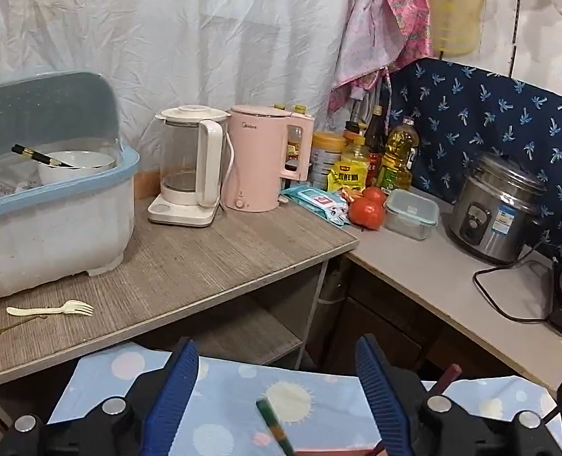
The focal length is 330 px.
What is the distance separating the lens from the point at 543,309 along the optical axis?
1.968 feet

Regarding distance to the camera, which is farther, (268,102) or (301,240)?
(268,102)

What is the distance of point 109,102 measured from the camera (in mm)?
460

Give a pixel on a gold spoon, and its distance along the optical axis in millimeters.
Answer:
[9,329], 326 millimeters

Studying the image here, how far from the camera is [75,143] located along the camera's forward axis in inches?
20.11

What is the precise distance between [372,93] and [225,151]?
0.686m

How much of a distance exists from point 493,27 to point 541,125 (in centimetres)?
41.8

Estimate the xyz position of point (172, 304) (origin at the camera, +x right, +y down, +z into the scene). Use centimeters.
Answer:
(-15.6, 10.9, 44.4)

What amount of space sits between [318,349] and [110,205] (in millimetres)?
807

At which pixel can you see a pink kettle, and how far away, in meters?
(262, 156), 0.697 meters

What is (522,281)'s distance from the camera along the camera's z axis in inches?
27.63

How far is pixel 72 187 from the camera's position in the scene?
35.4cm

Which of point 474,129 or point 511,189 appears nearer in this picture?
point 511,189

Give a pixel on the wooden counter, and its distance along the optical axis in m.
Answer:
(190, 276), 0.510 m

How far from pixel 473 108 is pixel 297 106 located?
0.605 m

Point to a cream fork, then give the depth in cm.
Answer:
(52, 309), 37.4 cm

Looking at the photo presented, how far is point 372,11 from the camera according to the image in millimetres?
915

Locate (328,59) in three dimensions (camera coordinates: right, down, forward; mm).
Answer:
(151, -537, 935)

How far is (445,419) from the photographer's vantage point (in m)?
0.063

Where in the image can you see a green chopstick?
(283, 441)

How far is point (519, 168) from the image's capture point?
694 millimetres

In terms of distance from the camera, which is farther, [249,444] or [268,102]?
[268,102]

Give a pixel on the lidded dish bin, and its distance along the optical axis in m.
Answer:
[14,224], 0.317 m
